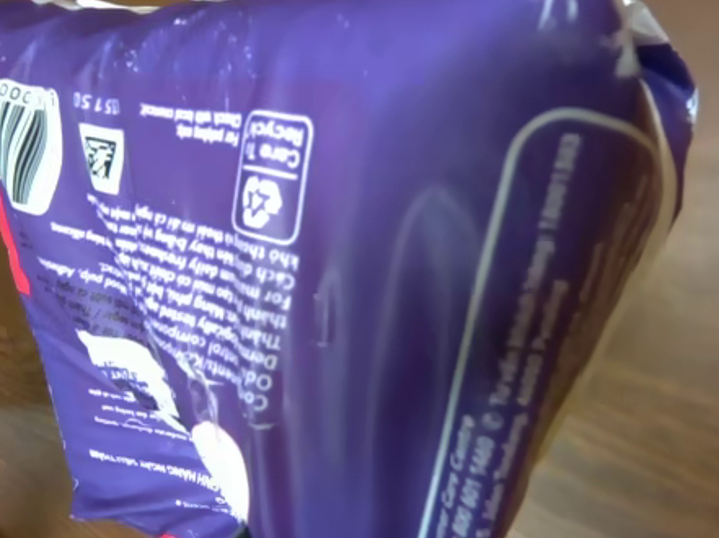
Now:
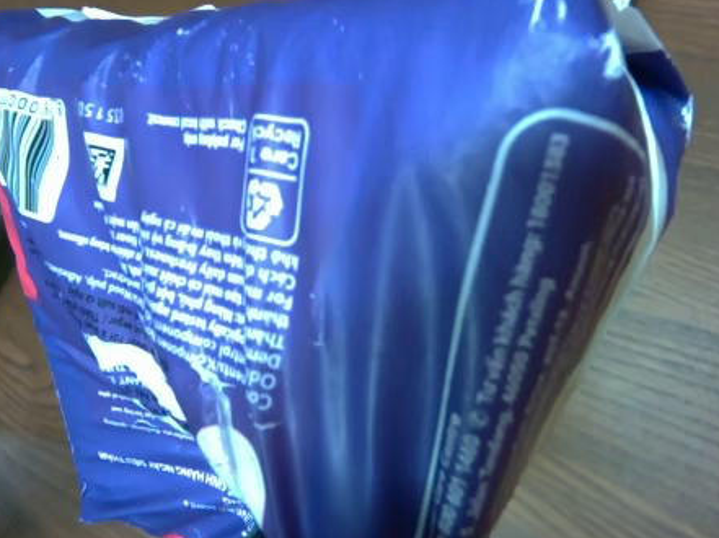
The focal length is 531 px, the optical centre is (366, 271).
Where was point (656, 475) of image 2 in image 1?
[627, 336]
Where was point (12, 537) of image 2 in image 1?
[37, 496]
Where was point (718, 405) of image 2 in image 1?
[691, 246]
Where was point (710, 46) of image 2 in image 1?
out of view
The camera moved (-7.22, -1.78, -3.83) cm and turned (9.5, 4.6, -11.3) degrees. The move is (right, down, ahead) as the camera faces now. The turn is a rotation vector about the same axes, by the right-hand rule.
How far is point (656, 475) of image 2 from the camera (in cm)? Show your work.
Same point in image 1: (627, 336)
Lens distortion: small
Corrected for the turn = (627, 336) rotated by (-9.5, -4.6, 11.3) degrees = (559, 471)
Parallax in x = 559 − 656 = -97 px
Pixels from centre = 559 − 366 = 193 px
Depth = (focal length × move right − pixels from centre × move ahead) ÷ parallax = (531 × (-7.22) − 193 × (-3.83)) ÷ (-97) = (-3833.82 − (-739.19)) ÷ (-97) = -3094.63 ÷ (-97) = 31.9 cm
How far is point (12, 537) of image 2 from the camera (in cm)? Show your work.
Same point in image 1: (37, 496)
Lens distortion: small
Corrected for the turn = (37, 496) rotated by (-9.5, -4.6, 11.3) degrees = (-110, 540)
Parallax in x = -110 − 12 = -122 px
Pixels from centre = -110 − 366 = -476 px
Depth = (focal length × move right − pixels from centre × move ahead) ÷ parallax = (531 × (-7.22) − (-476) × (-3.83)) ÷ (-122) = (-3833.82 − 1823.08) ÷ (-122) = -5656.9 ÷ (-122) = 46.4 cm
